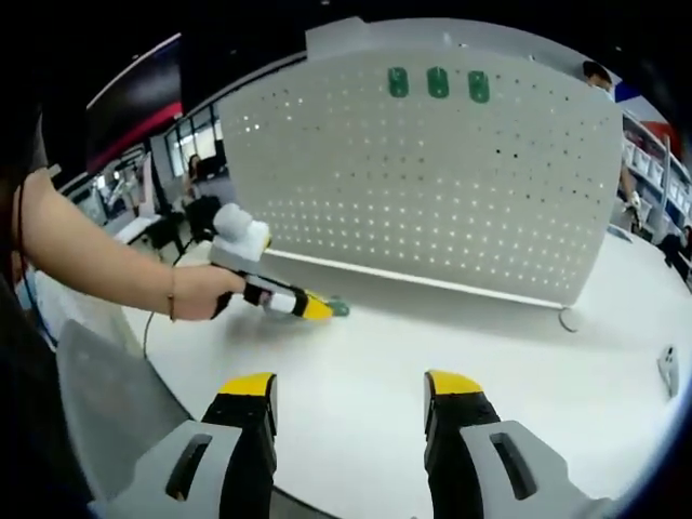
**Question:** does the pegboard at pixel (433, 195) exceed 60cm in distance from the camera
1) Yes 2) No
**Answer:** 2

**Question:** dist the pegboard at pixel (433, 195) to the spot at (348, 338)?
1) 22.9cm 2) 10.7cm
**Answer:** 1

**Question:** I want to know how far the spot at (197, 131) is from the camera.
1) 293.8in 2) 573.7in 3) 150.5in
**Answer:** 3

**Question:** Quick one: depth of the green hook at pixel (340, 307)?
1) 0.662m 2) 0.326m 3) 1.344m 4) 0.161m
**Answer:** 2

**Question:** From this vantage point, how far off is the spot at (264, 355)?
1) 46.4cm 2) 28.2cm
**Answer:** 2

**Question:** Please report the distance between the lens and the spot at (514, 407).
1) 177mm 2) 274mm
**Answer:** 1

